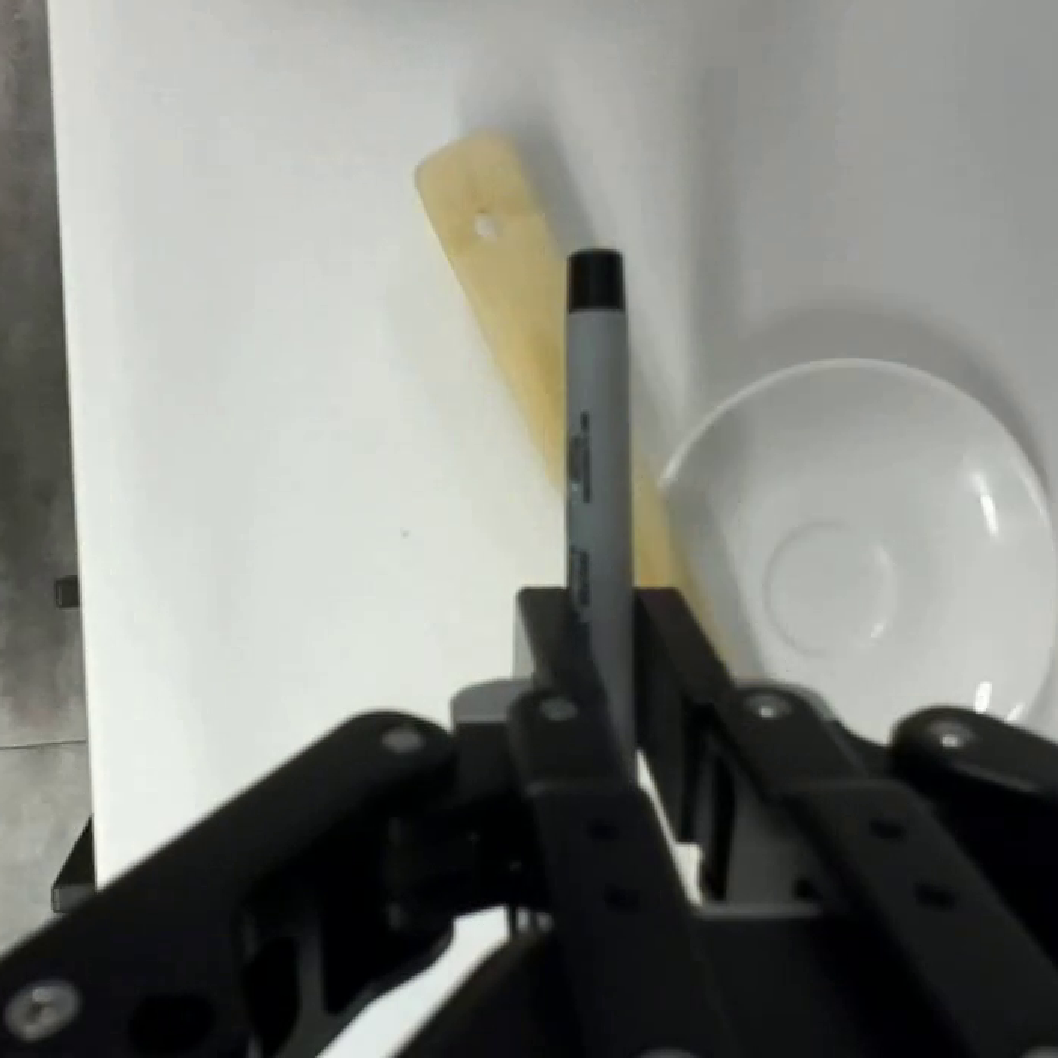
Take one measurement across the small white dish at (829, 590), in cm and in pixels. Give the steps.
True span: about 10.0 cm
Edges: (692, 572), (1049, 522)
Apparent span = sqrt((1049 - 692)^2 + (572 - 522)^2) = 360 px
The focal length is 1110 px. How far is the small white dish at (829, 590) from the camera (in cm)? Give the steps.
Depth = focal length * true span / apparent span = 1110 * 10.0 / 360 = 30.8 cm
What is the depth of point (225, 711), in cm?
27.5
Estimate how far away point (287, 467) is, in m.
0.276
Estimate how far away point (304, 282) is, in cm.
27.6
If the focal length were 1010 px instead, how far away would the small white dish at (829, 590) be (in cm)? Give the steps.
Depth = focal length * true span / apparent span = 1010 * 10.0 / 360 = 28.1 cm
